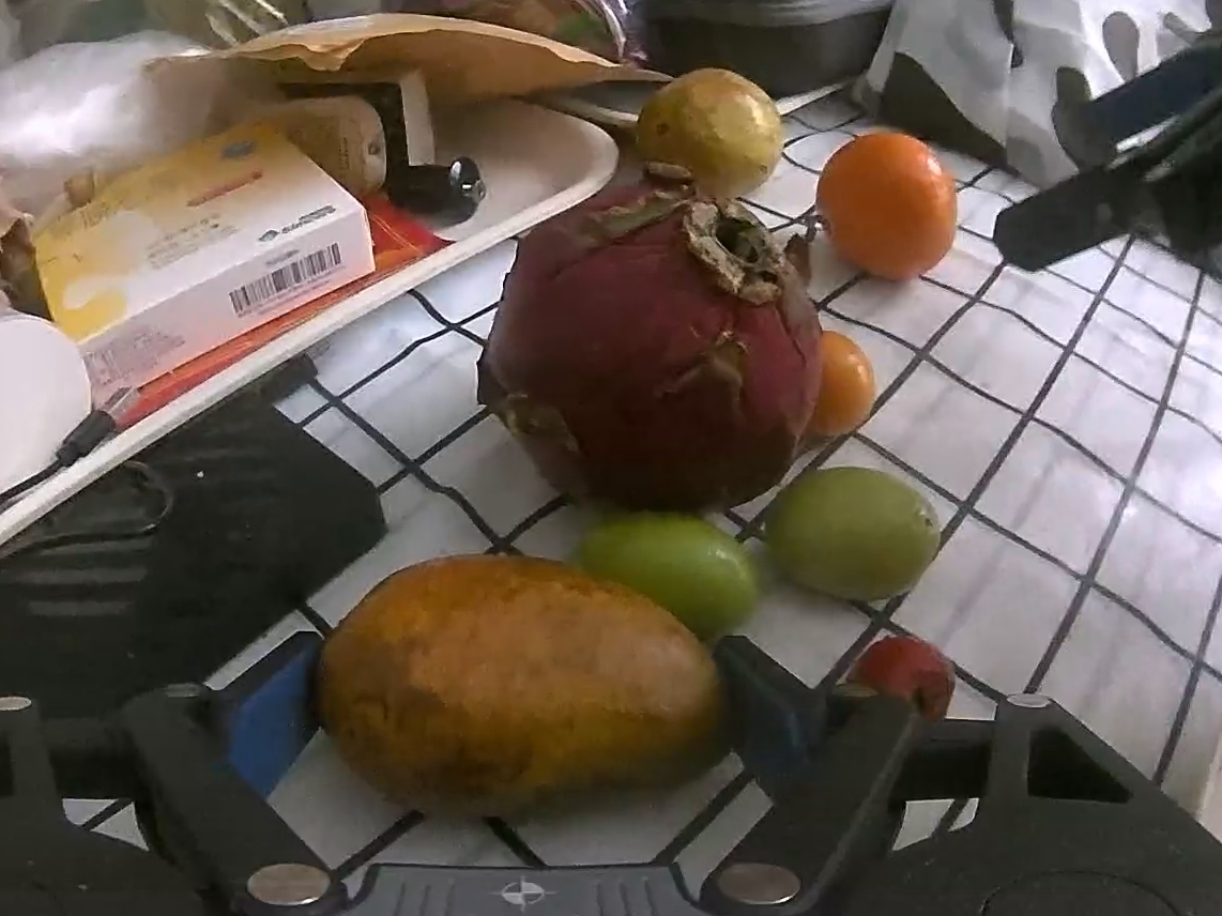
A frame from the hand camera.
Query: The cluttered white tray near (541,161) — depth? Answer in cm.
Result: 32.0 centimetres
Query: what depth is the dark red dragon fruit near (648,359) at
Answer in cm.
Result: 14.9 centimetres
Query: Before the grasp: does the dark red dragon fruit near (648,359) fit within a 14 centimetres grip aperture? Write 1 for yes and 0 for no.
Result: 1
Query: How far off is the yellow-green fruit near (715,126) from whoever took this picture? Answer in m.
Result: 0.270 metres
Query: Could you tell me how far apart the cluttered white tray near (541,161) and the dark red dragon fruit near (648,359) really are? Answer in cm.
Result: 20.3 centimetres
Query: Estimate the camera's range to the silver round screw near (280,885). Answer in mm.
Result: 60 millimetres
